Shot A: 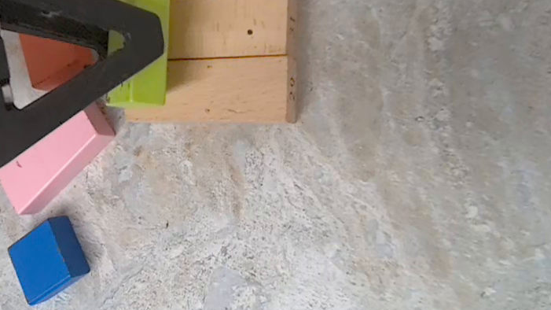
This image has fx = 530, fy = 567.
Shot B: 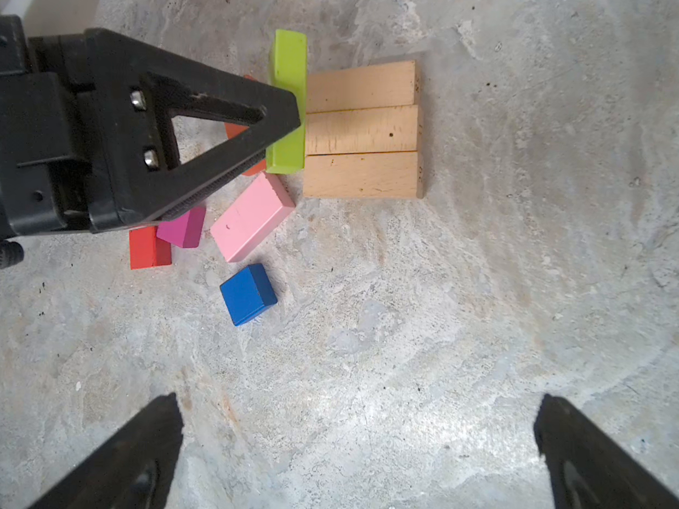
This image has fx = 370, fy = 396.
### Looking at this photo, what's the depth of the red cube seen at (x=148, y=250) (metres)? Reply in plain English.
0.290 m from the camera.

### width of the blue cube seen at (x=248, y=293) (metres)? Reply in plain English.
Around 0.034 m, I'd say.

